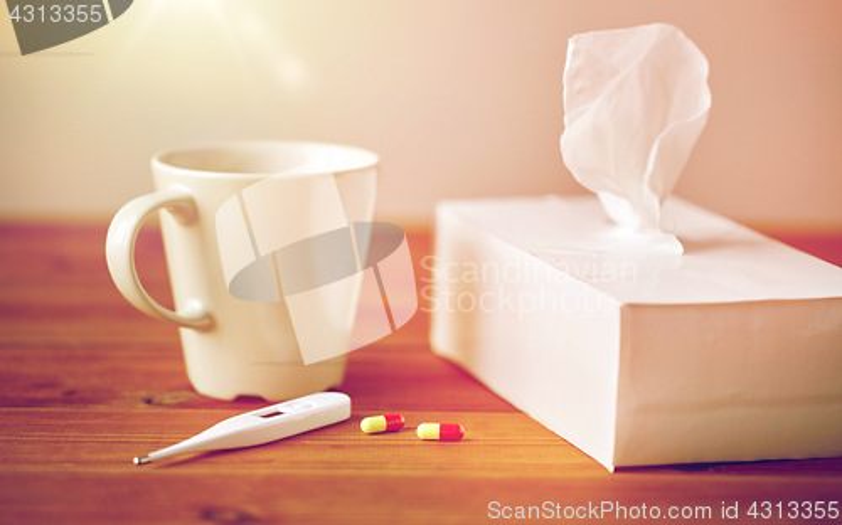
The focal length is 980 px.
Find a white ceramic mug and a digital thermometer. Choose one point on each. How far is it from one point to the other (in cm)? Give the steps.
White ceramic mug: pixel (197, 270), depth: about 39.2 cm
Digital thermometer: pixel (263, 424), depth: about 36.8 cm
Gap in the image plane: about 6.5 cm
Depth gap = 39.2 - 36.8 = 2.4 cm
Straight-line distance = sqrt(gap in the image plane^2 + depth gap^2) = sqrt(6.5^2 + 2.4^2) = 6.9 cm
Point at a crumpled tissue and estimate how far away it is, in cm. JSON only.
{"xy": [634, 121], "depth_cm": 41.2}
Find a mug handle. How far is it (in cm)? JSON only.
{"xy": [127, 254], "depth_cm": 37.1}
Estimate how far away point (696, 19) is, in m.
0.557
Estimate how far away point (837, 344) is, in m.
0.359
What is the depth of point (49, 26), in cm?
54.1
